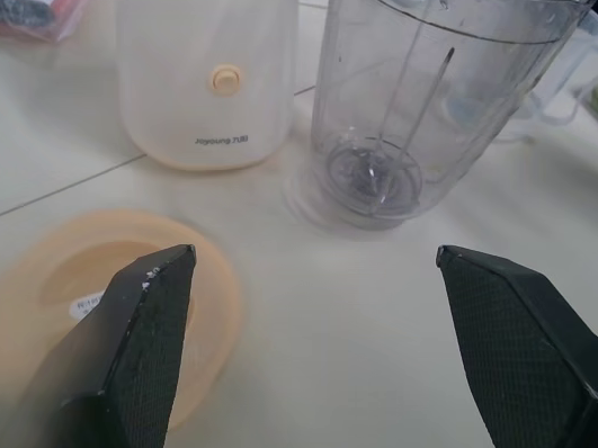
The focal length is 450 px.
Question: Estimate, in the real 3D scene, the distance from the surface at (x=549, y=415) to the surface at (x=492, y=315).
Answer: Roughly 1.9 cm

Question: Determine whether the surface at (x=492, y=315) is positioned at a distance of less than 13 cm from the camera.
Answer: Yes

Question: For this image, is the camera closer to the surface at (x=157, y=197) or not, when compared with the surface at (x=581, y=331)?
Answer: No

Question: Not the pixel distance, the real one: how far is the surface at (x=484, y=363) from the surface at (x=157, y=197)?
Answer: Roughly 26.1 cm

